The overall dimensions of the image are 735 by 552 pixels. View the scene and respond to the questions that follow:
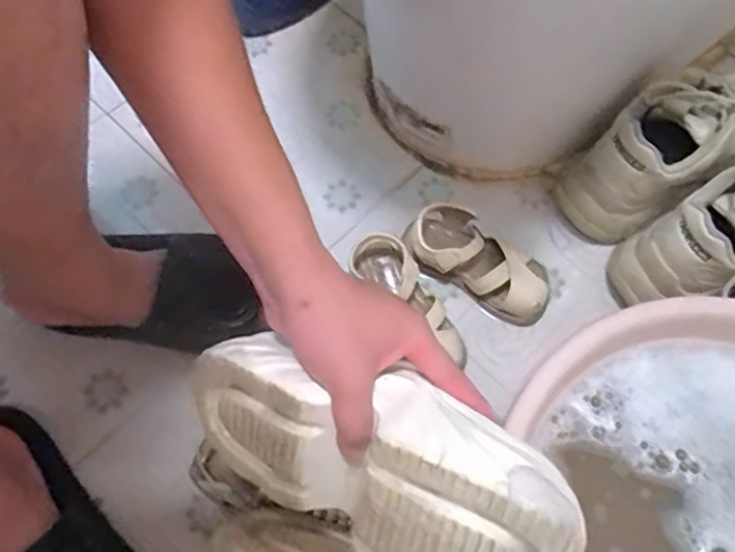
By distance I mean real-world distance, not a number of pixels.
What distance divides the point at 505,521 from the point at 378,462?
7.9 cm

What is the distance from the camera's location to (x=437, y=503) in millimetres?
350

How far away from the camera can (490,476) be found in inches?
13.01

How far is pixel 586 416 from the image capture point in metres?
0.486

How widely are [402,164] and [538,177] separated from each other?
0.498 feet

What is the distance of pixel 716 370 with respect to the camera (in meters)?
0.489

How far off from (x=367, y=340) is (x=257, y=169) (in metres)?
0.119

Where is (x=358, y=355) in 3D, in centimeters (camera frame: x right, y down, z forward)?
(-0.5, 4.6, 37.1)

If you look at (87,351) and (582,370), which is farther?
(87,351)

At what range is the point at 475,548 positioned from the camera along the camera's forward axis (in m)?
0.347

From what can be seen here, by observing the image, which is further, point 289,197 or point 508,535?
point 289,197

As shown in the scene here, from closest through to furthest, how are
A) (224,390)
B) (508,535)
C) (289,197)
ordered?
1. (508,535)
2. (289,197)
3. (224,390)

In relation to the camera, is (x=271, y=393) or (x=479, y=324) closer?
(x=271, y=393)

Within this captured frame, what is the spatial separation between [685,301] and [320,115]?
0.441 meters

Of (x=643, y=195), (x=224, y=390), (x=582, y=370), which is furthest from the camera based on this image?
(x=643, y=195)

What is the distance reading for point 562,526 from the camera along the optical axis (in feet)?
1.073

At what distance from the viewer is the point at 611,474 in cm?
47.0

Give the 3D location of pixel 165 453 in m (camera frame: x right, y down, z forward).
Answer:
(-0.179, 0.158, 0.579)

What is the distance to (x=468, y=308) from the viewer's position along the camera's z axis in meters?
0.634

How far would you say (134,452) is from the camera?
1.890 ft

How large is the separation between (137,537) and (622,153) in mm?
549

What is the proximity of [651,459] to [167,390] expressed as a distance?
0.422 metres

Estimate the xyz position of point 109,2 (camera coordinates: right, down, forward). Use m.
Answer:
(-0.134, -0.142, 0.341)
